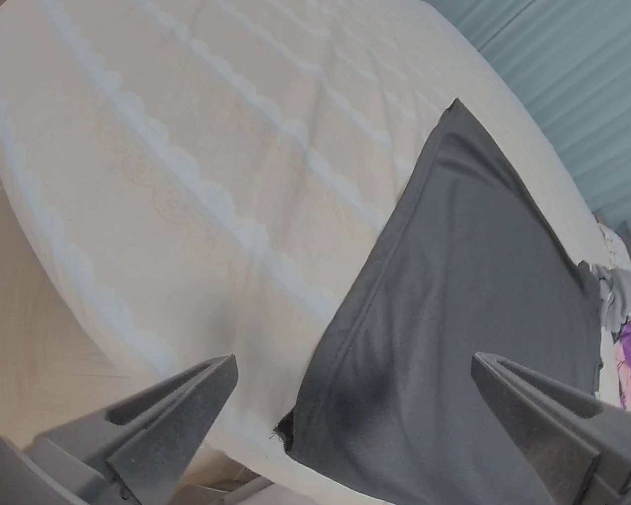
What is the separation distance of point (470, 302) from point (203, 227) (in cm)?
20.2

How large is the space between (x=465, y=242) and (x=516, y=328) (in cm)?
10.9

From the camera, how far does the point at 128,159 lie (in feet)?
0.399

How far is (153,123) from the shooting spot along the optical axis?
0.433 ft

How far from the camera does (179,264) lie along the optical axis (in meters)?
0.121

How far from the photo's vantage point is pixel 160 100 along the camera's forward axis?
0.138 metres

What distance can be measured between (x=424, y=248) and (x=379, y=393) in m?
0.109

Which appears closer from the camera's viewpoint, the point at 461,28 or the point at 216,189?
the point at 216,189

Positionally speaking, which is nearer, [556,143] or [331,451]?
[331,451]

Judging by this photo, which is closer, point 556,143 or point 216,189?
point 216,189

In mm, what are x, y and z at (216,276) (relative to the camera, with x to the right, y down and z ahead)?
(-50, 12, 127)

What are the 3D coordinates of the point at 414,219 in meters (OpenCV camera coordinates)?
(0.078, -0.026, 0.191)

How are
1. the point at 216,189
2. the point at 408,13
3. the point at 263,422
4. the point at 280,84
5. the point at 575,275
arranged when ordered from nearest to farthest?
the point at 263,422 < the point at 216,189 < the point at 280,84 < the point at 575,275 < the point at 408,13

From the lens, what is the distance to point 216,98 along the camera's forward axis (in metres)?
0.155

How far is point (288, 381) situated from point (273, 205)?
9.7 centimetres

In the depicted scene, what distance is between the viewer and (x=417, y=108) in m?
0.269

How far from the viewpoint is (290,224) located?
152mm

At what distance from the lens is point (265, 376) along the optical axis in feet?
0.401

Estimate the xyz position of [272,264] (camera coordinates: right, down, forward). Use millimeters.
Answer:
(-23, 7, 141)

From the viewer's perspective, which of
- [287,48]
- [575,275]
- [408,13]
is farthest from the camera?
[408,13]

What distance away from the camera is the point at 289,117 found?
175mm

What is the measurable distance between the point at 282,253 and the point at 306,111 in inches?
4.61

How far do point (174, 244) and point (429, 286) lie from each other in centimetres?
16.4
